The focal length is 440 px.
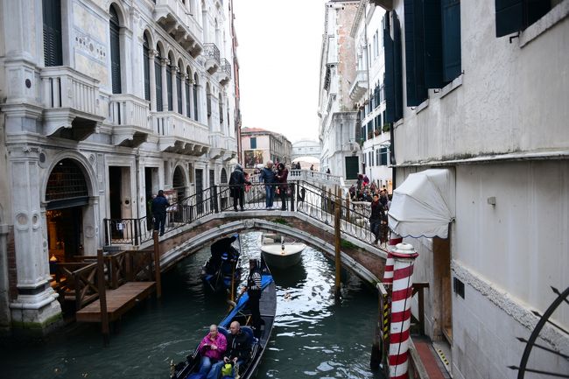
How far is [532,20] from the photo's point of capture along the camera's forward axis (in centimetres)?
298

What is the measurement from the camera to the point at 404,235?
15.3 feet

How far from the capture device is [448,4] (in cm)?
484

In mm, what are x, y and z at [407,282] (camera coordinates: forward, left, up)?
(4371, -1235, -932)

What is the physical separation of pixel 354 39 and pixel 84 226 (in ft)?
76.8

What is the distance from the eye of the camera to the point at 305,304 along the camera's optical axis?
11078mm

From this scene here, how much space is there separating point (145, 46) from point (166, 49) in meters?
1.41

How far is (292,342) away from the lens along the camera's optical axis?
28.5ft

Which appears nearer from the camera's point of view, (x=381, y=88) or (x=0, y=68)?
(x=0, y=68)

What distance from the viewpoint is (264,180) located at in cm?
1168

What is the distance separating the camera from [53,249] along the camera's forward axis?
10.1 meters

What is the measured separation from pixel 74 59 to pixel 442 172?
7.78 m

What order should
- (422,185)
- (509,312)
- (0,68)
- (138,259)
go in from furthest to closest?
1. (138,259)
2. (0,68)
3. (422,185)
4. (509,312)

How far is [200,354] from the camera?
6.26 metres

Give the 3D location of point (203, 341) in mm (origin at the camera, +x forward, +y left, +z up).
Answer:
(6355, 1182, -2224)

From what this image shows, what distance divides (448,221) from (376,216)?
18.0ft

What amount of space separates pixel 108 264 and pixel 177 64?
8000mm

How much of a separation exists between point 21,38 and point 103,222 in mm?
4376

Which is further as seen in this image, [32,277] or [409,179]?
[32,277]

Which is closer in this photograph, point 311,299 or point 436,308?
point 436,308

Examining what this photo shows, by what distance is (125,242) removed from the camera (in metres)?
10.9

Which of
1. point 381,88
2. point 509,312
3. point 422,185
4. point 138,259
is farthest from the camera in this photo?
point 381,88

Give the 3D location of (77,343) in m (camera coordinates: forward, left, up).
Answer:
(8.07, 3.84, -2.86)
